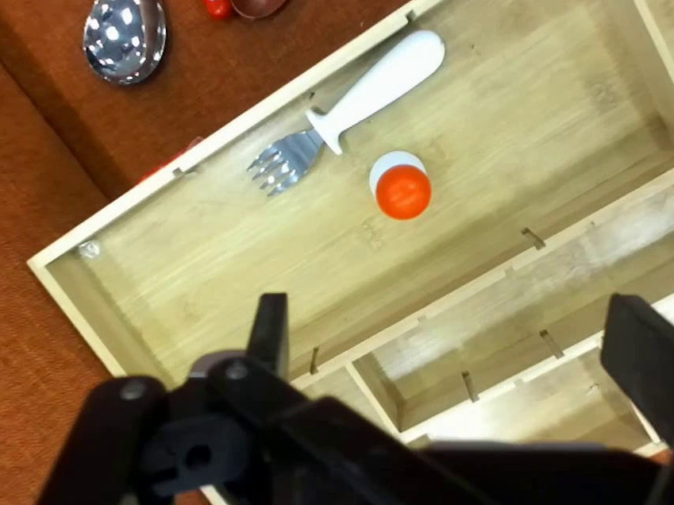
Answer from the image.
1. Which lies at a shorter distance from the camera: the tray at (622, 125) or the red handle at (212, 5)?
tray
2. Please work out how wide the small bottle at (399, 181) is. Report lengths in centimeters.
3
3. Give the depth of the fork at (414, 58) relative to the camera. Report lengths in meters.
0.32
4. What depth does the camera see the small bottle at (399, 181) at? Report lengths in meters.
0.30
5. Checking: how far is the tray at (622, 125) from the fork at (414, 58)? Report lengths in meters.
0.13
